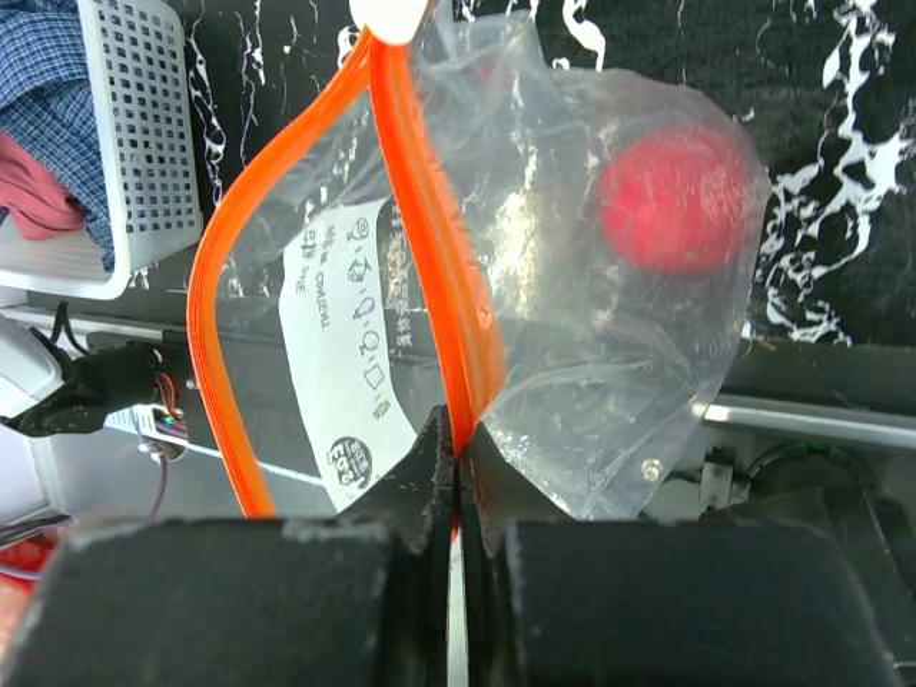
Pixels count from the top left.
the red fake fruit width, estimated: 77mm
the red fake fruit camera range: 303mm
